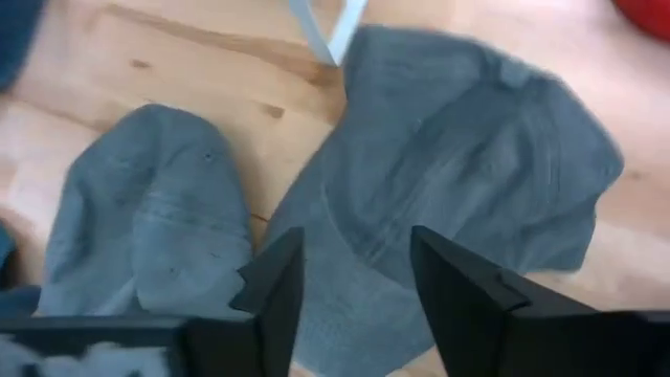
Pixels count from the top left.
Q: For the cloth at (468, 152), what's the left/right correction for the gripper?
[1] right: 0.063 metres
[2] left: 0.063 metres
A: 1
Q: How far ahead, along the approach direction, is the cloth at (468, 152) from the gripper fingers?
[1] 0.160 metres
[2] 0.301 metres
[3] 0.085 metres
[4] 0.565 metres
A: 3
